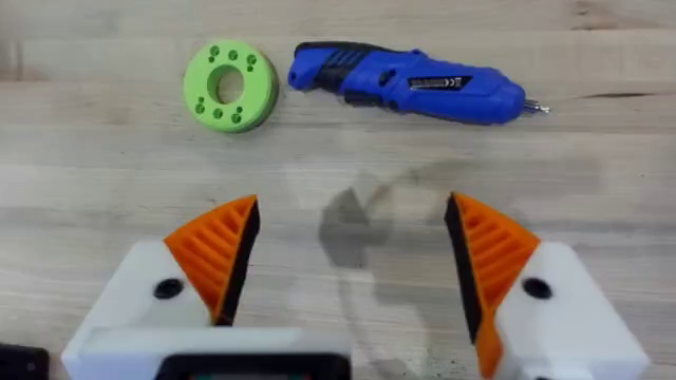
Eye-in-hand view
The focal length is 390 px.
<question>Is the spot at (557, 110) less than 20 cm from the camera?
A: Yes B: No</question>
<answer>B: No</answer>
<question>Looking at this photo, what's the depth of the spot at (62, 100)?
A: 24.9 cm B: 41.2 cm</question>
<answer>B: 41.2 cm</answer>
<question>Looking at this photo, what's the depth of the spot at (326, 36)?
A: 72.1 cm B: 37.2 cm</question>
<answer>B: 37.2 cm</answer>
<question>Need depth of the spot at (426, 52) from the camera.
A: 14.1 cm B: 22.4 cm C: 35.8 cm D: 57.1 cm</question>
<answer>C: 35.8 cm</answer>
